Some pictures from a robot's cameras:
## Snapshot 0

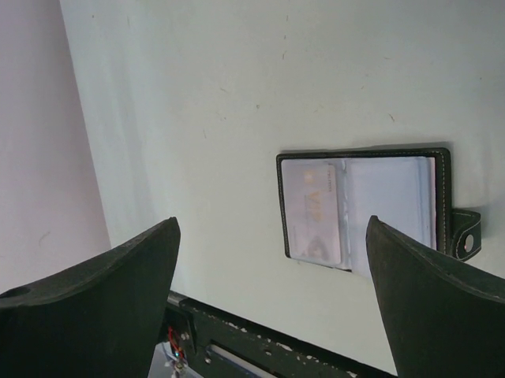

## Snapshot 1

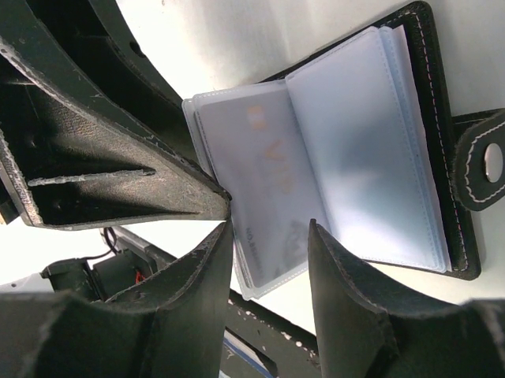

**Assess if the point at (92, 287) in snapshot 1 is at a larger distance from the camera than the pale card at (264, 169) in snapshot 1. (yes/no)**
Yes

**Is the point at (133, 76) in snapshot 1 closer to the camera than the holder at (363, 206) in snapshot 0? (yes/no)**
Yes

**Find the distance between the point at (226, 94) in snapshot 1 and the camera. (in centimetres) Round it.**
15

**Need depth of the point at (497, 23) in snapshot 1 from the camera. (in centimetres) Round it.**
10

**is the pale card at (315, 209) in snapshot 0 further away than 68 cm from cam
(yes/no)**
No

